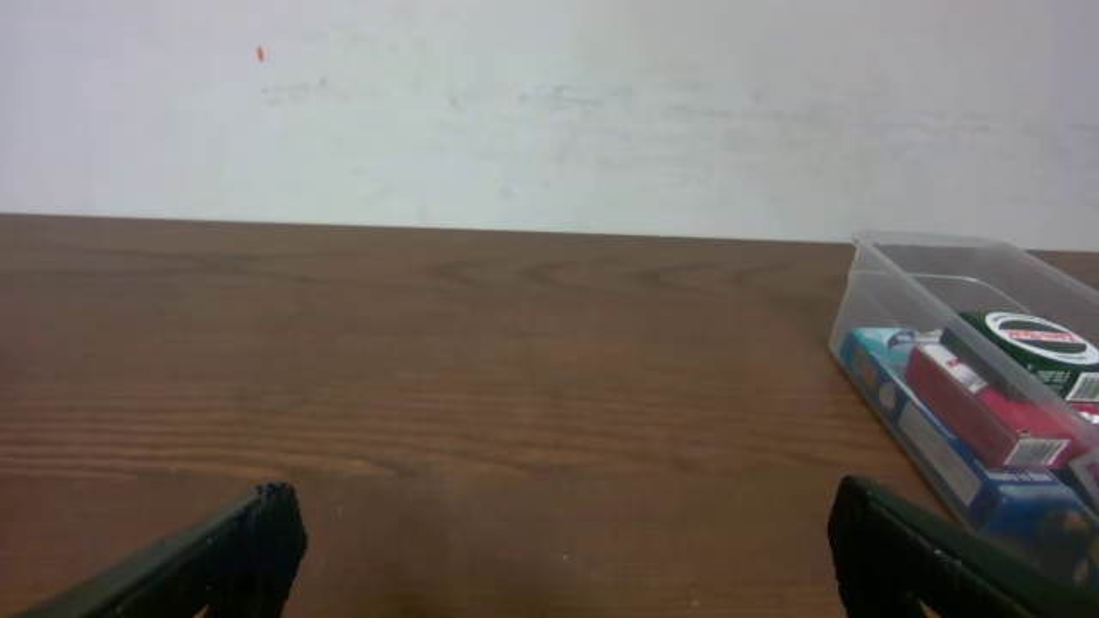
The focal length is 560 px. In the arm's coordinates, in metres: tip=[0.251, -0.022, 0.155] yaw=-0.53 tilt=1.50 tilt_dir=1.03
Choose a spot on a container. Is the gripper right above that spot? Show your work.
Container: pixel (998, 440)
Where the gripper would land: below the image
Offset right in the image ≈ 0.256 m
Offset up in the image ≈ 0.159 m
Image right, in the arm's axes = (cos(yaw), sin(yaw)) = (cos(-0.53), sin(-0.53)) = (0.863, -0.506)
Image up, in the arm's axes = (-sin(yaw), cos(yaw)) = (0.506, 0.863)
Move = offset right × image right + offset up × image up = 0.256 × (0.863, -0.506) + 0.159 × (0.506, 0.863) = (0.301, 0.008) m
Target = tip + move = (0.251, -0.022) + (0.301, 0.008) = (0.552, -0.014) m
Distance to move = √(0.301² + 0.008²) = 0.301 m
Lined up (within 0.02 m)? 0.301 ≥ 0.02, so no
